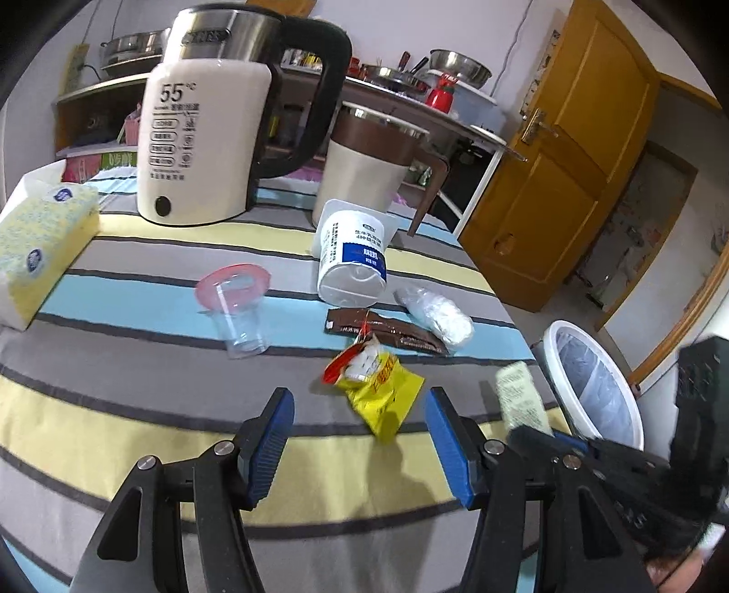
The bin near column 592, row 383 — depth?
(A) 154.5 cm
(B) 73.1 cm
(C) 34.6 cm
C
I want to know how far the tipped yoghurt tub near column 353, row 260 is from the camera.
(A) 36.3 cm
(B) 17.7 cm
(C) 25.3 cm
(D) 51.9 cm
B
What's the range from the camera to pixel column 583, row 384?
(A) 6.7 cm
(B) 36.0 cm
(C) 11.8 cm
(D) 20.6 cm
B
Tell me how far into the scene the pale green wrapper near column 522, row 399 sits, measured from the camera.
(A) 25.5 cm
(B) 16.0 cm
B
